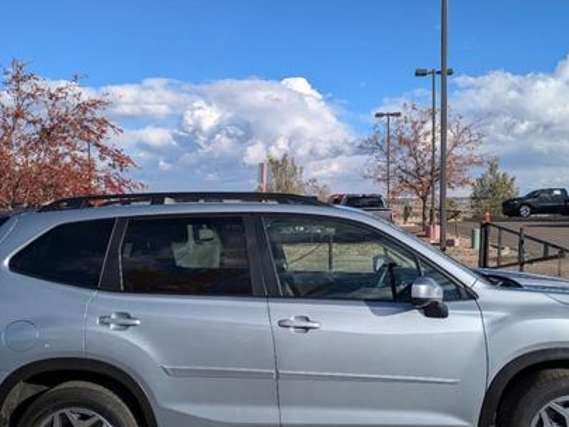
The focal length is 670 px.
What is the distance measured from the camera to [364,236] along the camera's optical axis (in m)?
3.95

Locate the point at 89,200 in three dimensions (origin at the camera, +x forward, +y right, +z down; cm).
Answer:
(431, -124, -8)

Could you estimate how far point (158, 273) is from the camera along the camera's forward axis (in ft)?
12.6

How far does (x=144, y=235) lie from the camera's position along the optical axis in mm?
3944

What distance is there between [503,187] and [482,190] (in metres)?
1.52

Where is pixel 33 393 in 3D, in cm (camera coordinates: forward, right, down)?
(381, -142, 102)

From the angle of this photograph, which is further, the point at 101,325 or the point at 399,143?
the point at 399,143

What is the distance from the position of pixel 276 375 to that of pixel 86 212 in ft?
4.93

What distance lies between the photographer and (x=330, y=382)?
12.0 feet

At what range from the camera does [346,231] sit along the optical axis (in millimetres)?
3941

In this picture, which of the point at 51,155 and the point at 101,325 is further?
the point at 51,155

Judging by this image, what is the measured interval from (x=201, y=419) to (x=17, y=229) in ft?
5.14

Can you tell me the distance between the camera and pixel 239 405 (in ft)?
12.1

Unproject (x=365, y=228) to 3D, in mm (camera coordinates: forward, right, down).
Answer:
(3923, 479, 88)

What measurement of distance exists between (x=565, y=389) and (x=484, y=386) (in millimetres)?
452

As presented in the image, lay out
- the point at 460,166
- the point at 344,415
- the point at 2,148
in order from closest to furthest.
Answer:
1. the point at 344,415
2. the point at 2,148
3. the point at 460,166

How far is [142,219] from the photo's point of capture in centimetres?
399

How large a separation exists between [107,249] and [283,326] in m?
1.12

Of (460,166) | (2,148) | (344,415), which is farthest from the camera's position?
(460,166)

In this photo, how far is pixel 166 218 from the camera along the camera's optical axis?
3.98 metres

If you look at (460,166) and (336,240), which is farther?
(460,166)

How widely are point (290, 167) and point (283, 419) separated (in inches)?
1714

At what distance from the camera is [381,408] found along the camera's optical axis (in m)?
3.66
